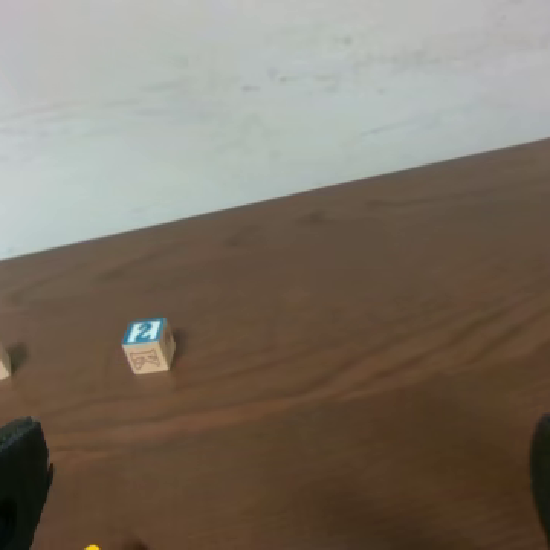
Input: Please estimate how far the block at 148,341 lies ahead of the gripper tips along its pointing axis. Use a full sentence.
Output: Along where the gripper points, the separation between its tips and the block at 148,341 is 9.5 inches.
Input: What direction, left or right, puts the gripper in line with the block at 148,341? Use a full sentence.
Output: Relative to the gripper, the block at 148,341 is on the left.
